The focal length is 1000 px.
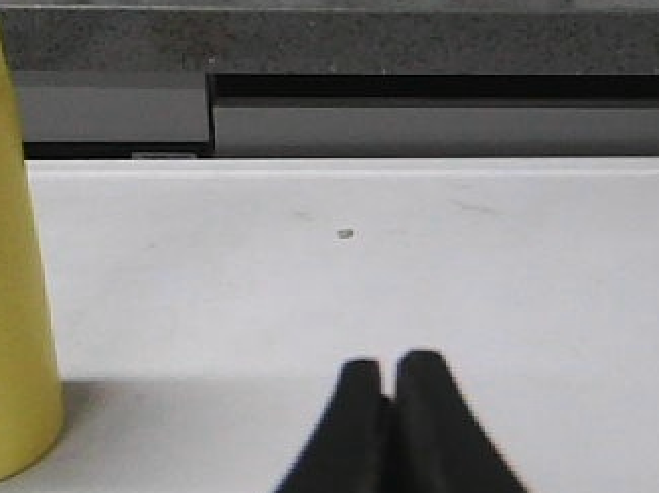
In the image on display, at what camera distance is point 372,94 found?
1.991 feet

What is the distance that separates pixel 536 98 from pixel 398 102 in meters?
0.085

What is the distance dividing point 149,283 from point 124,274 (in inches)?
0.62

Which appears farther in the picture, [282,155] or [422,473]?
[282,155]

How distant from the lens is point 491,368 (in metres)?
0.428

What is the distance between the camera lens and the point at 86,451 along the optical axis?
0.390 m

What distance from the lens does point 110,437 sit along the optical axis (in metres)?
0.397

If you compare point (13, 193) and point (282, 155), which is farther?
point (282, 155)

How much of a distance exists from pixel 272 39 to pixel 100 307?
0.184 meters

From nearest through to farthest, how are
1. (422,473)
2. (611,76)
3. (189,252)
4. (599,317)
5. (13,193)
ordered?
(422,473), (13,193), (599,317), (189,252), (611,76)

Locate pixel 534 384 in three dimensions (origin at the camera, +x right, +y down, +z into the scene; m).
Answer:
(0.085, 0.057, 0.417)

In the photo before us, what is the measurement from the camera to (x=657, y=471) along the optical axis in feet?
1.221

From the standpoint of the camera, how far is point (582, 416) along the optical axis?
1.313 feet

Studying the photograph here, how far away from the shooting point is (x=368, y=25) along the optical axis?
556mm

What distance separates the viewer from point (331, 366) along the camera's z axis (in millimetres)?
432

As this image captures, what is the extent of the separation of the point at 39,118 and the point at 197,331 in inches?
8.82

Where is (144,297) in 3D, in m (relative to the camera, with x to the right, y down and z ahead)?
(-0.086, 0.023, 0.481)

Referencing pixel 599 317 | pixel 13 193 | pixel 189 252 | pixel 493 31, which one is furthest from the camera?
pixel 493 31

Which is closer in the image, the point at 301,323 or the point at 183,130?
the point at 301,323

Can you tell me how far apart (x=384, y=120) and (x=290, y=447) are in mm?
267

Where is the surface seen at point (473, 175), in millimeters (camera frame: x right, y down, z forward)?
(85, -42, 583)

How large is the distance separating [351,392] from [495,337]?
35.0 cm

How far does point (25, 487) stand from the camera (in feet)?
1.229
